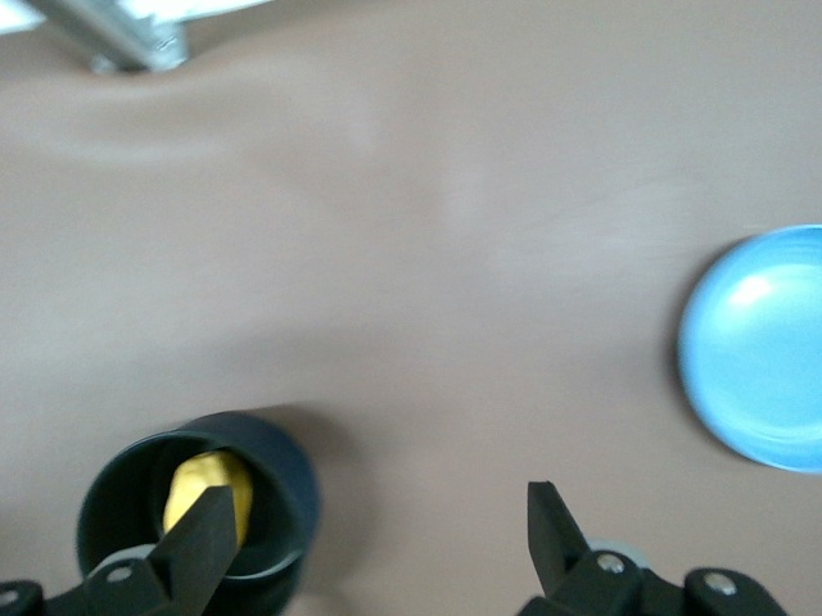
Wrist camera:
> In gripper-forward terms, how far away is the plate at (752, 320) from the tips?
9.9 inches
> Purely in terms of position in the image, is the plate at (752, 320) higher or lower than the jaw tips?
Higher
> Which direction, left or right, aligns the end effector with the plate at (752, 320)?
Right
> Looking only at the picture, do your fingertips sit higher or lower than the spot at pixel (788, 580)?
Higher
